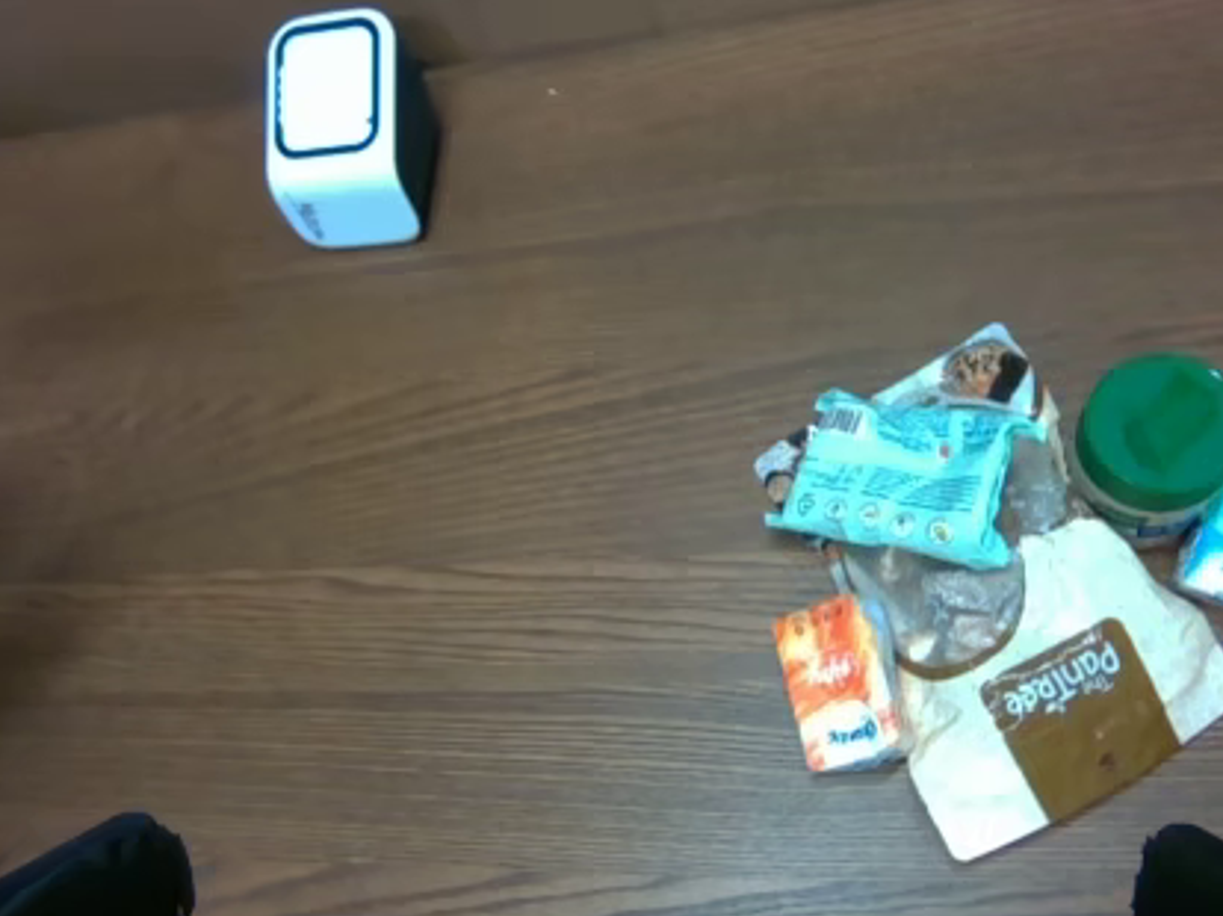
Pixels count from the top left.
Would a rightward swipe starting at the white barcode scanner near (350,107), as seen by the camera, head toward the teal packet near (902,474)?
yes
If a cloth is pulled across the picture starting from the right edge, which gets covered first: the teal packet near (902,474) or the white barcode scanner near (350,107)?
the teal packet
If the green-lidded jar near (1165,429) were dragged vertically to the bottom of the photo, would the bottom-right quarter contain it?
yes
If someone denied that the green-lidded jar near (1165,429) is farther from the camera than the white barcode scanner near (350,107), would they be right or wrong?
right
